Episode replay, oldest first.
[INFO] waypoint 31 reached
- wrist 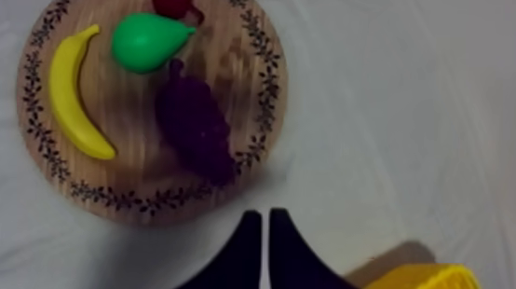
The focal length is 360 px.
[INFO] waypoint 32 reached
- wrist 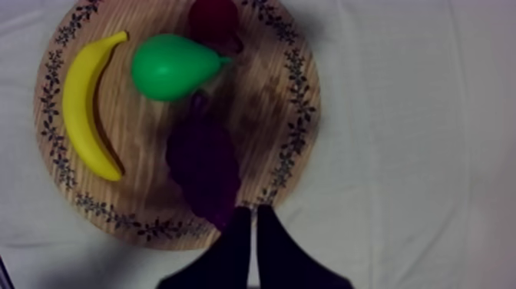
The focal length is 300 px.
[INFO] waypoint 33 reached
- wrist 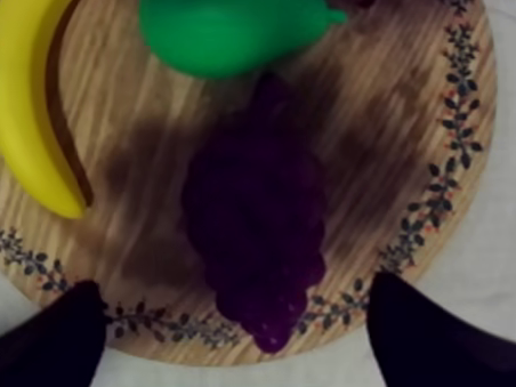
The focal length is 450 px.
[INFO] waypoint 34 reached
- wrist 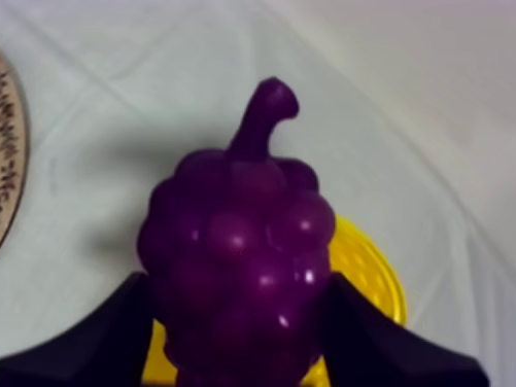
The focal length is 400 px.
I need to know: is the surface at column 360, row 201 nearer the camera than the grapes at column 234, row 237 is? No
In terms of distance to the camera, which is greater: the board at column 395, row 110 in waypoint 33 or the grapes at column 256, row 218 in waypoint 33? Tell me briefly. the board
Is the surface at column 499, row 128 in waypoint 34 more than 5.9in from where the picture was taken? Yes
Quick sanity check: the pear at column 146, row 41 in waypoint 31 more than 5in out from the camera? Yes
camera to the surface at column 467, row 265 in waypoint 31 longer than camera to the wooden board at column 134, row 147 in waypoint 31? Yes
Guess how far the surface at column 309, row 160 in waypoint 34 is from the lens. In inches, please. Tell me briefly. 16.7in or so.
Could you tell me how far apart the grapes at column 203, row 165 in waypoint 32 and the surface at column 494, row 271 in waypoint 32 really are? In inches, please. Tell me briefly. Looks like 23.4in.
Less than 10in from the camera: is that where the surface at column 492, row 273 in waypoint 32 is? No
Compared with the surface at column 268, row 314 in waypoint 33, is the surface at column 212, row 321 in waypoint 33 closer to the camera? No
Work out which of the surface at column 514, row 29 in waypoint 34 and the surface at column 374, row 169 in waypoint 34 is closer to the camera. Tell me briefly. Closer: the surface at column 514, row 29 in waypoint 34
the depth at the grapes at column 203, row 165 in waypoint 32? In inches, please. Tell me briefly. Around 9.9in.
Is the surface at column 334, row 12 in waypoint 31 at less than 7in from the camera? No
